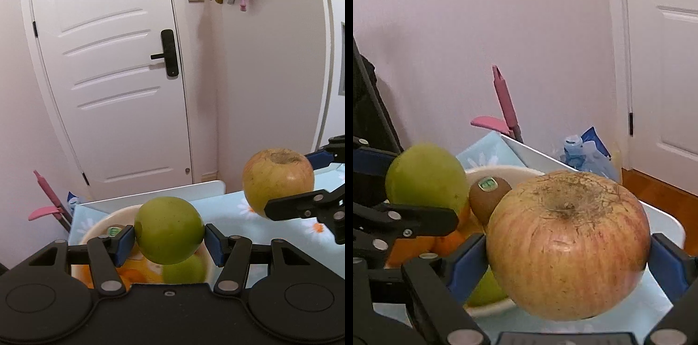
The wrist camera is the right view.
Query: what's the real distance the spot at pixel <457, 219> to the large apple located at <567, 245>
Result: Roughly 0.109 m
Query: If I'm looking through this camera, how far away is the spot at pixel <587, 92>?
Result: Roughly 1.283 m
Query: Seen from the camera, which is farther off, the large apple located at <567, 245> or the spot at pixel <627, 41>?
Result: The spot at pixel <627, 41>
